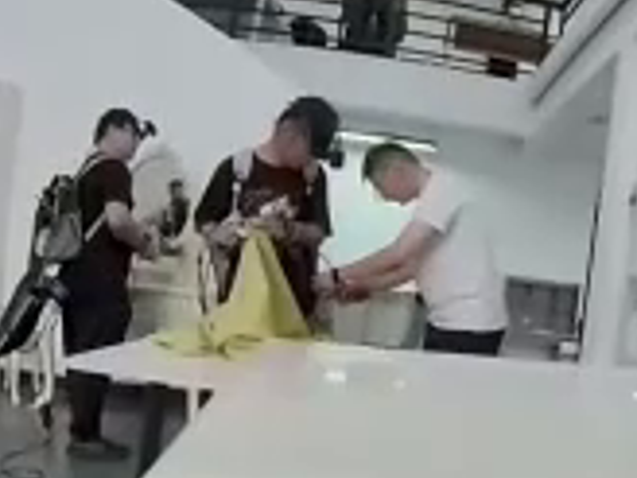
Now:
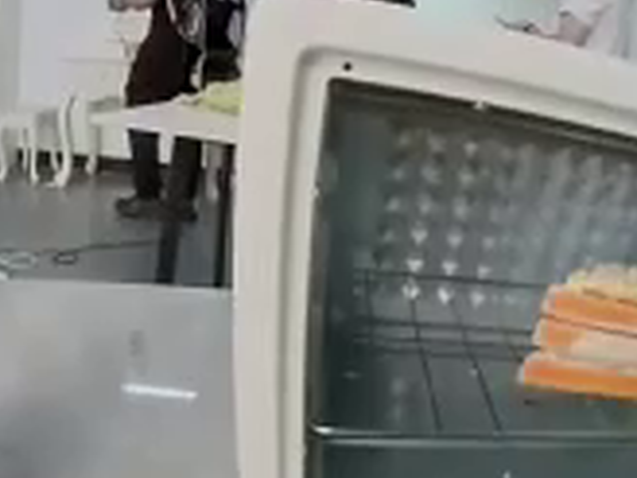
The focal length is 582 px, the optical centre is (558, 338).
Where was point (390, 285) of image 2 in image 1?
out of view
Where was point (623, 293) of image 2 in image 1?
out of view
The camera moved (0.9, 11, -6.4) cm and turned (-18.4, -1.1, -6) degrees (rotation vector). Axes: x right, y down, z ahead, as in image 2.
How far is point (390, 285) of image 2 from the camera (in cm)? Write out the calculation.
Same point in image 1: out of view, so can't triangulate
Estimated depth: about 47.8 cm
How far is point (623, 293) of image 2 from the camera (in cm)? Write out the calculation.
Same point in image 1: out of view, so can't triangulate
Estimated depth: about 32.8 cm
